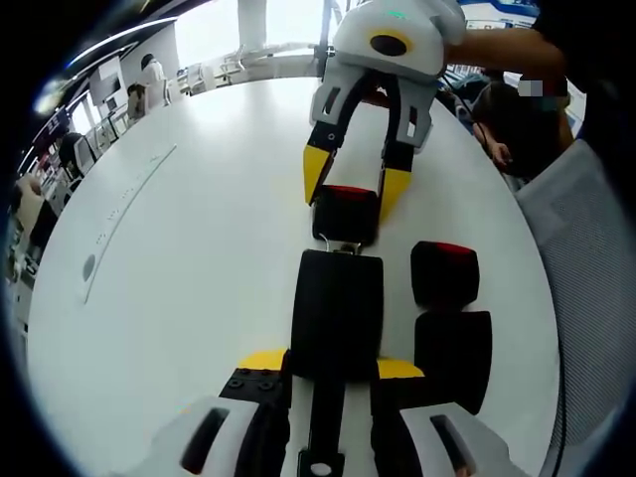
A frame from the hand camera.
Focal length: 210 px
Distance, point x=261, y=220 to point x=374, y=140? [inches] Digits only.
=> 7.6
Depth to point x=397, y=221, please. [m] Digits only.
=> 0.182
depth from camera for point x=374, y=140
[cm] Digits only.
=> 25.6
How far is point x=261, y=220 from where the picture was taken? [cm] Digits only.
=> 17.7
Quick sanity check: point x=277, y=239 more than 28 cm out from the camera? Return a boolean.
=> False
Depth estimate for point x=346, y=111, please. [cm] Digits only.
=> 14.7
